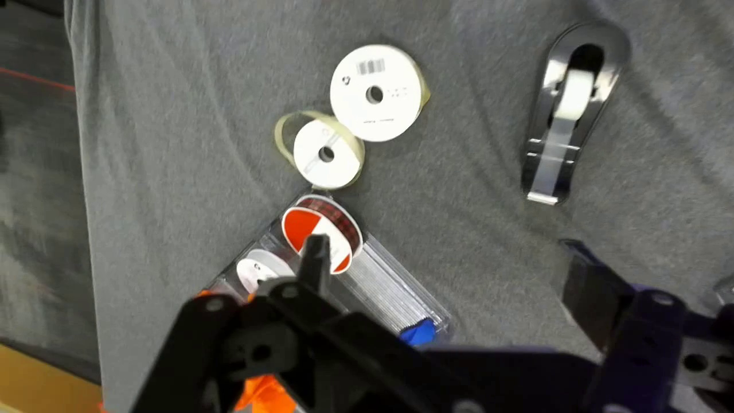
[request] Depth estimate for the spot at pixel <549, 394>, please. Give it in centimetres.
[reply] 8.3 centimetres or so.
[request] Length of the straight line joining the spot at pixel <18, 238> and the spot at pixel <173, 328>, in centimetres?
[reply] Approximately 250.0 centimetres.
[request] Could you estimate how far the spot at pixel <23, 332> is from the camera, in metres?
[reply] Depth: 2.258 metres.
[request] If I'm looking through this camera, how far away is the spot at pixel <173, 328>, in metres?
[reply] About 0.098 metres from the camera.
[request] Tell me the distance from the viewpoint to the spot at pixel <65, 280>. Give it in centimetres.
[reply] About 201.1 centimetres from the camera.
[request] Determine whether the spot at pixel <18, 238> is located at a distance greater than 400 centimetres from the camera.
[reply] No
